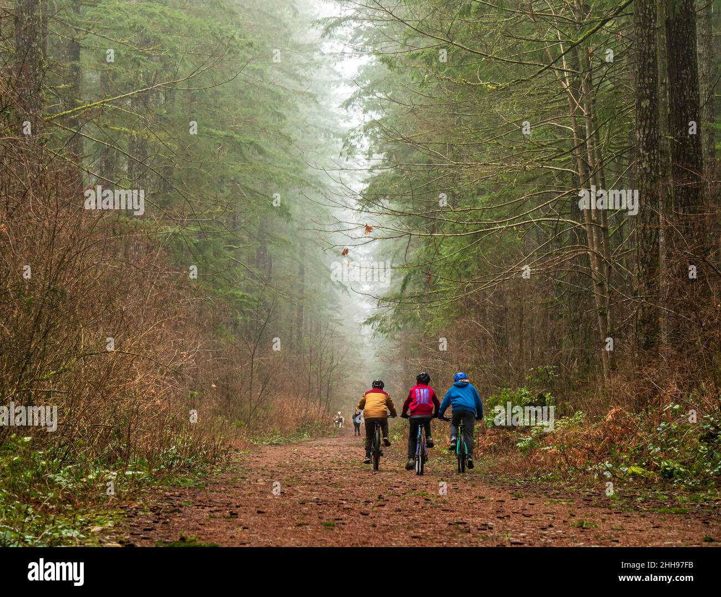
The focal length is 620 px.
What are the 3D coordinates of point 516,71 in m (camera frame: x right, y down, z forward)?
(3.48, -5.05, 13.75)

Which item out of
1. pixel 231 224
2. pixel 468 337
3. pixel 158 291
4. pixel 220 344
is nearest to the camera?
pixel 158 291

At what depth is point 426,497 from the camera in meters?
8.32

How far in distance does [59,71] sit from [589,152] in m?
10.6

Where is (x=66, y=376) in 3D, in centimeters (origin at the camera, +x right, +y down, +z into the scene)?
(-370, 98, 777)

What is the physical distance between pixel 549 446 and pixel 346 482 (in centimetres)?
388

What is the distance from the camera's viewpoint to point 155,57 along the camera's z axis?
67.7 feet

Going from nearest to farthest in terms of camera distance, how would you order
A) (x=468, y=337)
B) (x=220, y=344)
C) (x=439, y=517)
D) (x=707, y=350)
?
1. (x=439, y=517)
2. (x=707, y=350)
3. (x=468, y=337)
4. (x=220, y=344)

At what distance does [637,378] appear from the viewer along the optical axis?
10.2 meters

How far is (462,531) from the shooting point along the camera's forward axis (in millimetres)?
5945

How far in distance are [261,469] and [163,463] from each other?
10.3 feet

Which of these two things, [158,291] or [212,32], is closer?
[158,291]

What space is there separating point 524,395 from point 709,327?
18.0 feet

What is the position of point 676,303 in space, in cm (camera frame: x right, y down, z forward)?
(492, 7, 959)

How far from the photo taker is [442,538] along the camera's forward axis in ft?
18.4

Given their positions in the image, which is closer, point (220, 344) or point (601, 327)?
point (601, 327)

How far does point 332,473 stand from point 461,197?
31.3ft

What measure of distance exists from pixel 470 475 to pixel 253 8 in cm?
2826

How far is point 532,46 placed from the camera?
13.1 meters

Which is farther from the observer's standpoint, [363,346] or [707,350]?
[363,346]

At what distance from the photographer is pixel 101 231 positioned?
12594mm

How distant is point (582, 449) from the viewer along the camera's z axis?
9.96 m

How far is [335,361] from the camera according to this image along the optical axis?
155 ft
